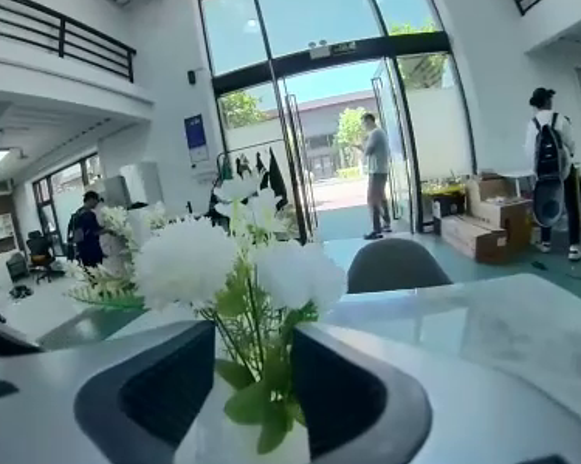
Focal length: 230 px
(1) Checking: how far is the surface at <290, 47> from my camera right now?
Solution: 2.77m.
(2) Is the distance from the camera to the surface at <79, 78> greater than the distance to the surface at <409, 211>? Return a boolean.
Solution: False
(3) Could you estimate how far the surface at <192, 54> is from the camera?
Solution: 2.70m, roughly.
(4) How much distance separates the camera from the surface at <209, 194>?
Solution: The depth is 3.19m.
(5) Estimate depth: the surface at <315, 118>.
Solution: 3.25m.
